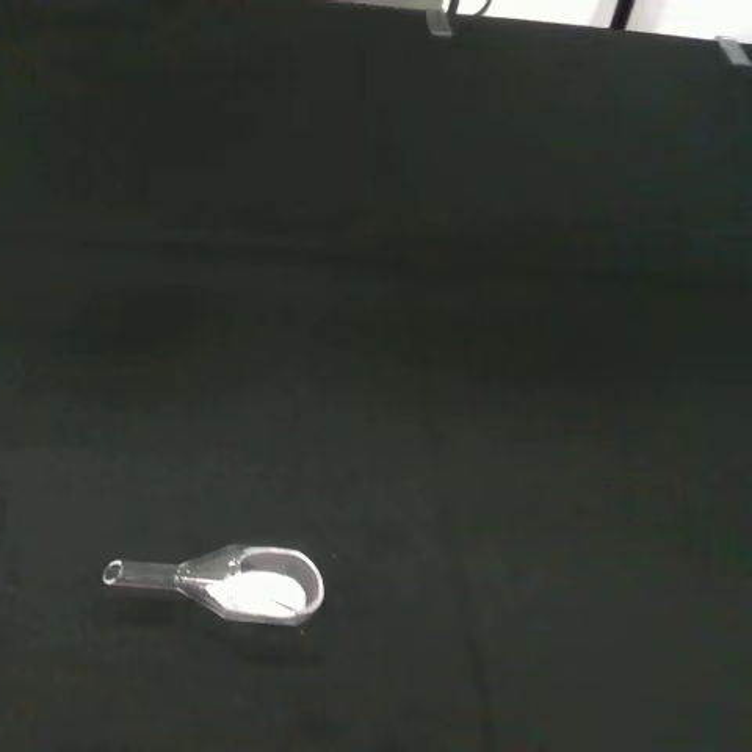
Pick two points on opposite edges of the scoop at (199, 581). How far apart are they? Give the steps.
Actual size ≈ 10.8 cm
Endpoints: (102, 575), (323, 589)
Size in the image = √((323 − 102)² + (589 − 575)²) = 221 px
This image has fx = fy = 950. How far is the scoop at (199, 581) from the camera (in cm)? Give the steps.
Distance = focal length × actual size ÷ size in the image = 950 × 10.8 ÷ 221 = 46.4 cm
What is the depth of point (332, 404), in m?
0.561
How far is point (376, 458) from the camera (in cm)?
54.0
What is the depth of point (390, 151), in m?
0.731
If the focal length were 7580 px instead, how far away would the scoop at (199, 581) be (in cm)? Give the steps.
Distance = focal length × actual size ÷ size in the image = 7580 × 10.8 ÷ 221 = 370.4 cm
